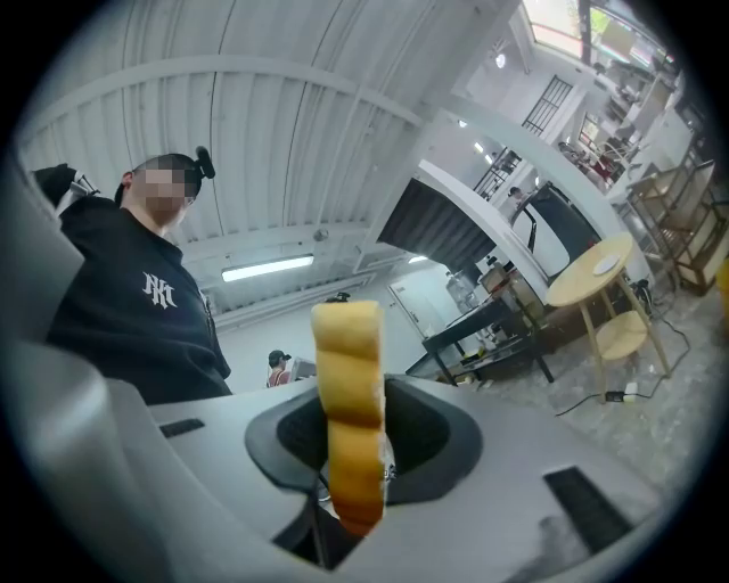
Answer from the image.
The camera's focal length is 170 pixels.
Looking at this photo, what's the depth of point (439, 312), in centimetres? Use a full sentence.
From the lens, point (439, 312) is about 450.6 cm away.
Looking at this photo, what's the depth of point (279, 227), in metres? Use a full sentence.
From where the picture was taken, point (279, 227) is about 1.944 m away.
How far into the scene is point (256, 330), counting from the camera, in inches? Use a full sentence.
Point (256, 330) lies at roughly 109.5 in from the camera.
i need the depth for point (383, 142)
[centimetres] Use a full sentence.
From the lens, point (383, 142) is about 164.5 cm away.
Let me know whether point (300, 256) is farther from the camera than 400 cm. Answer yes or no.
No.
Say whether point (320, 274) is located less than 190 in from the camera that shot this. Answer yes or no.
Yes.
